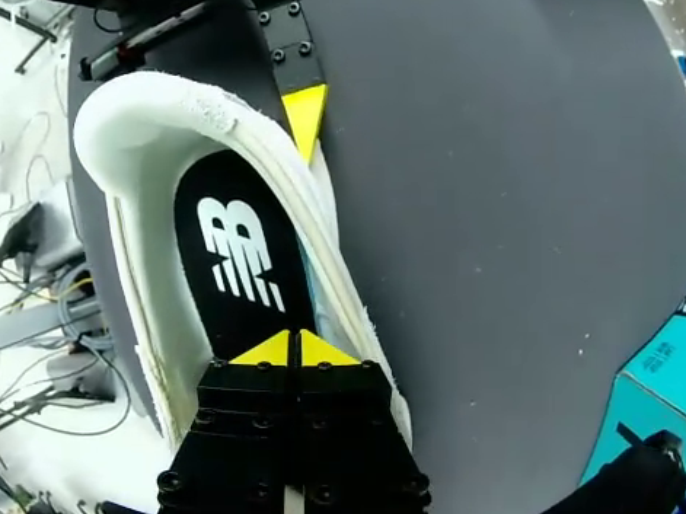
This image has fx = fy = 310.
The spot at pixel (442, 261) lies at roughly 17.6 cm from the camera.
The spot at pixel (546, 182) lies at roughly 16.9 cm from the camera.
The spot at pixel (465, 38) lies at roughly 15.6 cm from the camera.
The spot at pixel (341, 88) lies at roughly 16.2 cm from the camera.
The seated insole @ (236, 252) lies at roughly 13.5 cm from the camera.
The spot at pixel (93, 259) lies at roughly 17.7 cm from the camera.
